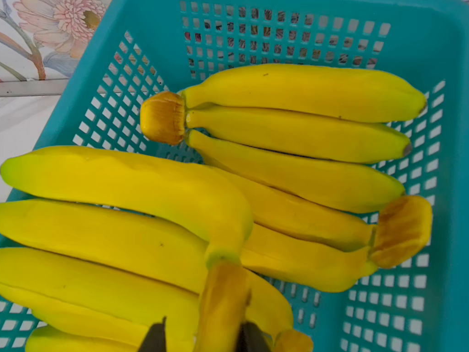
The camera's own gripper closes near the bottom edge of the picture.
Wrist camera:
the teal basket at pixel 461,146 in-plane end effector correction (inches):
right by 5 and up by 1
